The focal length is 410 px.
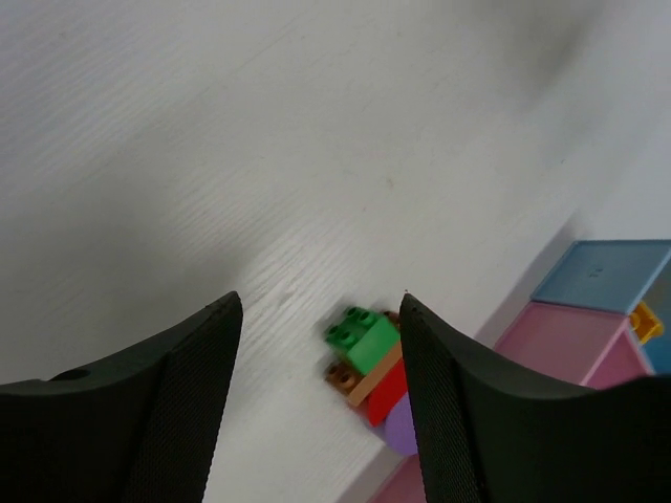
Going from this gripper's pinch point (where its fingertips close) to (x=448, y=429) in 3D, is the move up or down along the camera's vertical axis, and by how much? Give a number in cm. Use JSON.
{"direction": "down", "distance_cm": 2.0}

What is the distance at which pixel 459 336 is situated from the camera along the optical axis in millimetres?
105

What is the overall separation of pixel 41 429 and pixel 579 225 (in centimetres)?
39.6

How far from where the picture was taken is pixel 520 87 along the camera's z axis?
12.55 inches

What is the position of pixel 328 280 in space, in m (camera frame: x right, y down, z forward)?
(-0.004, 0.014, 0.257)

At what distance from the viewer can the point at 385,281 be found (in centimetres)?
27.4

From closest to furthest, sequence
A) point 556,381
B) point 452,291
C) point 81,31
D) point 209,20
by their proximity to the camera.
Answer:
1. point 556,381
2. point 81,31
3. point 209,20
4. point 452,291

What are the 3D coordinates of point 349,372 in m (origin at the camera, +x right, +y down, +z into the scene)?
(0.008, 0.068, 0.243)

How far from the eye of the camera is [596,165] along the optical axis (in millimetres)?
360

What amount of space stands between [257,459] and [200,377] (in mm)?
162

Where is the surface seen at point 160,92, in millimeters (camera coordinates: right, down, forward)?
(-91, -86, 212)

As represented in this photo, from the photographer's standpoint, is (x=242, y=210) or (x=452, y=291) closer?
(x=242, y=210)

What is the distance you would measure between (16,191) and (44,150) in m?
0.02

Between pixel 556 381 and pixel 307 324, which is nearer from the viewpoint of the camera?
pixel 556 381

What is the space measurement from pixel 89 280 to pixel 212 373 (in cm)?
12.4

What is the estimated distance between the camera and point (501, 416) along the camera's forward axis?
6.0 centimetres

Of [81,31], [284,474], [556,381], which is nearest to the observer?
[556,381]

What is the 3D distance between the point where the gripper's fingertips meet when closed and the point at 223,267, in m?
0.10

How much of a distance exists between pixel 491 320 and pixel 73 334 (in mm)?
275

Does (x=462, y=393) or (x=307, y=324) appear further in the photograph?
(x=307, y=324)

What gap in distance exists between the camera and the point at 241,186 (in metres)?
0.23

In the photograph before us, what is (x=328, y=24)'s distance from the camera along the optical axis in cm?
25.0

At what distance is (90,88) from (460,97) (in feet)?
0.77

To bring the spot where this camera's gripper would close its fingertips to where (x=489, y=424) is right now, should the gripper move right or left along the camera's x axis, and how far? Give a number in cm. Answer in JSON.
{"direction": "right", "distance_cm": 3.1}

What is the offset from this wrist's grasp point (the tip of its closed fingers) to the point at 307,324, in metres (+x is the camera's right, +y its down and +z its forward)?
(-0.011, 0.024, 0.103)

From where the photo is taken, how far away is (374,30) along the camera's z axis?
0.26 metres

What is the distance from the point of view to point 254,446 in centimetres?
24.1
